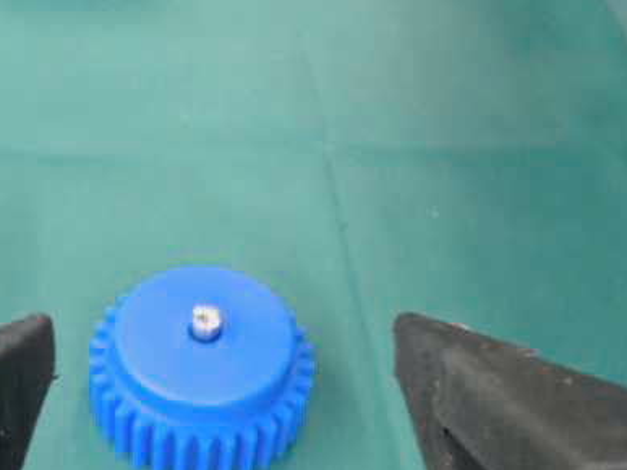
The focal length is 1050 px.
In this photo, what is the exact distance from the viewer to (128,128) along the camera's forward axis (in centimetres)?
56.2

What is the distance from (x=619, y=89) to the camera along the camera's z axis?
65.9 cm

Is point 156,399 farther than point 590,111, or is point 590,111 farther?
point 590,111

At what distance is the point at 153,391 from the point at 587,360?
0.21 m

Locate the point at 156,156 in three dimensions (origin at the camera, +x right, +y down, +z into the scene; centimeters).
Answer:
(-8.2, -4.1, 54.9)

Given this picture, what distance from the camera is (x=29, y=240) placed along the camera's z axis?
1.618ft

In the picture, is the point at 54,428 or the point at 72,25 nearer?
the point at 54,428

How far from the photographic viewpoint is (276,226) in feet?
1.72

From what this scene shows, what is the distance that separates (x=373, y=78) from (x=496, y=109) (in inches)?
2.90

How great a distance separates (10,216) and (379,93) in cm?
23.0

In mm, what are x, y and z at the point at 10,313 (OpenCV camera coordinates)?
(-134, 35, 459)

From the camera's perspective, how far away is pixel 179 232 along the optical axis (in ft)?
1.68

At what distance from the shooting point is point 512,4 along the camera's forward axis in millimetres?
712

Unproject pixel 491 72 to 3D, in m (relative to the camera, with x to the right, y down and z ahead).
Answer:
(0.107, -0.098, 0.652)

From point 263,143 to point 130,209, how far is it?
0.293 ft

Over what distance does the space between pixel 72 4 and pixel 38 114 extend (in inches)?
4.28

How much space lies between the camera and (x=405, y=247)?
52.9 centimetres

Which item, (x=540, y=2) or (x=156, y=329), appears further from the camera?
(x=540, y=2)

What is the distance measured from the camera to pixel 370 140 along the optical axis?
58.6 centimetres

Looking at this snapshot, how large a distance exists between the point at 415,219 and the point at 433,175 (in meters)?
0.04

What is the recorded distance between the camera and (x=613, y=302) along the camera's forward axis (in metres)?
0.53
